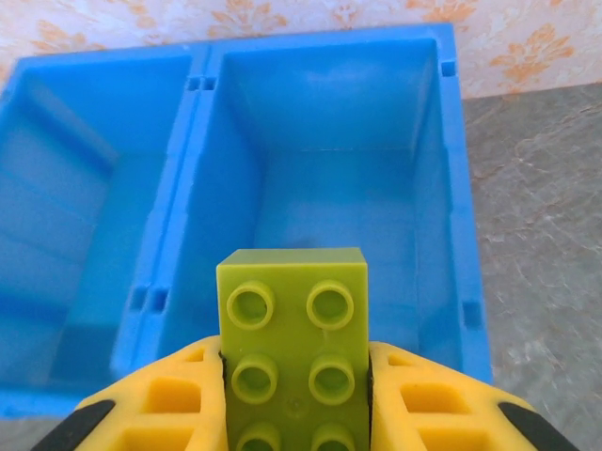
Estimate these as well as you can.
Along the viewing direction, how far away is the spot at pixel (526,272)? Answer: approx. 26.1 cm
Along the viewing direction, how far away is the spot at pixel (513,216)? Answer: approx. 27.9 cm
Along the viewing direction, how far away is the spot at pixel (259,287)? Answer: approx. 7.4 cm
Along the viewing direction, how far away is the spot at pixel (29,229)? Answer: approx. 26.7 cm
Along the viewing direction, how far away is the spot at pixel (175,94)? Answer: approx. 27.3 cm
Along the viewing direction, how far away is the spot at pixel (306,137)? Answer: approx. 30.5 cm
